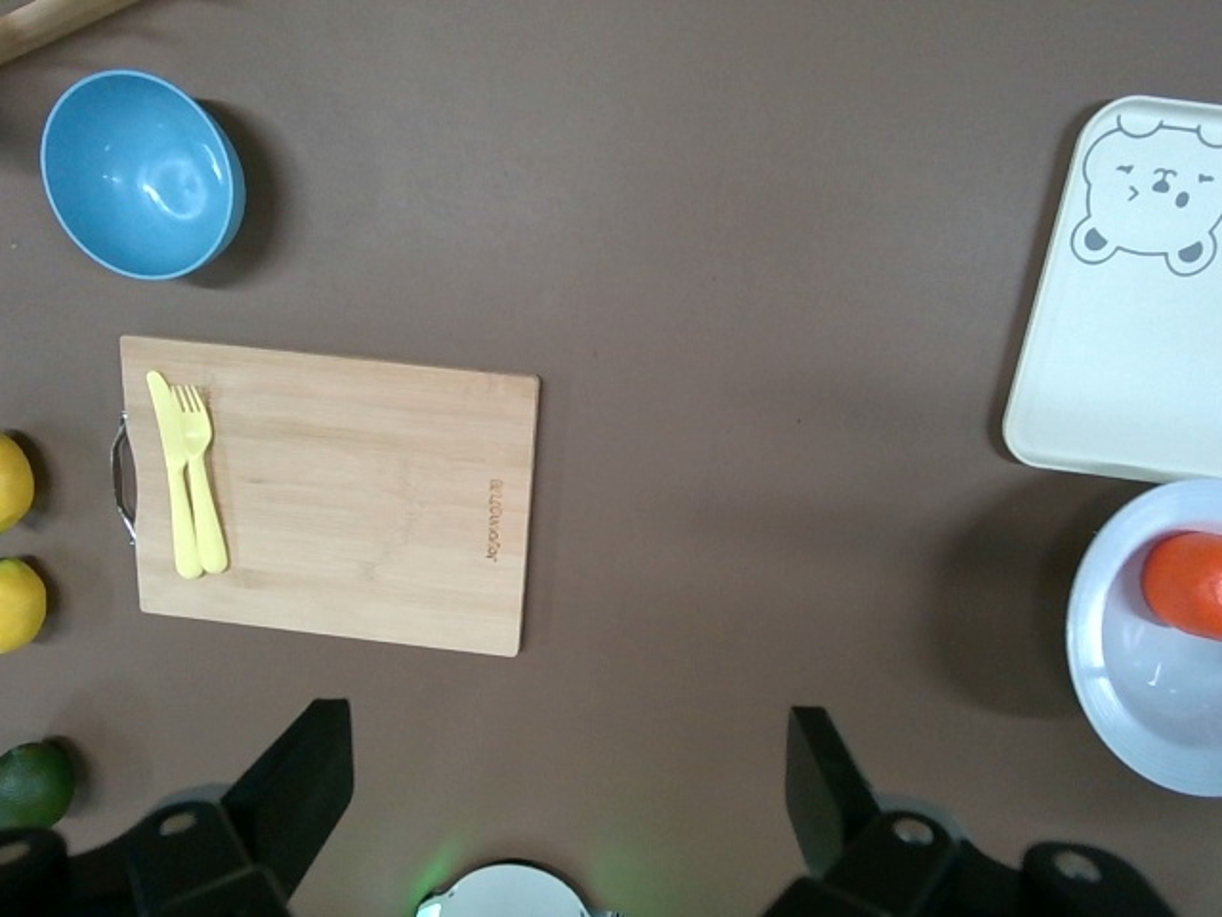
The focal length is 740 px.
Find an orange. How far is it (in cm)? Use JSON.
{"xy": [1180, 574], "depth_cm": 54.5}
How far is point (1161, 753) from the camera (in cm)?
62.1
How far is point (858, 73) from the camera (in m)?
0.518
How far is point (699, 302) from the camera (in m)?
0.561
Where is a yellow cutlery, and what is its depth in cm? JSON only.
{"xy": [188, 564], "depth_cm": 61.2}
